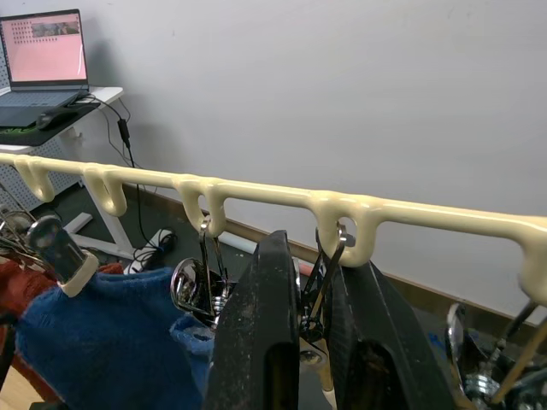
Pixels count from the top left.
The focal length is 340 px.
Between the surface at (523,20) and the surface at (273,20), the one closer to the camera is the surface at (523,20).
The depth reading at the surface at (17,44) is 109 cm.
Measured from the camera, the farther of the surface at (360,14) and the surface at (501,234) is the surface at (360,14).
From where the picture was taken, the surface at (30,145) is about 83 cm away.
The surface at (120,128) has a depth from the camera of 98 cm.
